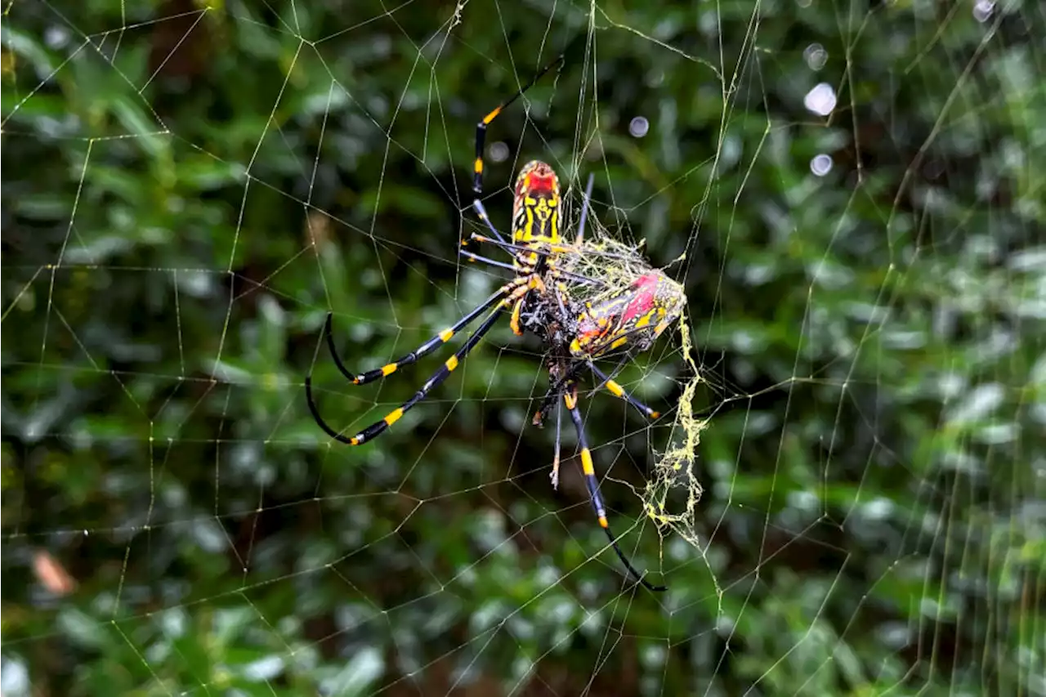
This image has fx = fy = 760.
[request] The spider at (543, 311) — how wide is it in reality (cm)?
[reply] 5.6 cm
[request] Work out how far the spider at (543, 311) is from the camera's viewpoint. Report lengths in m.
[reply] 0.125 m
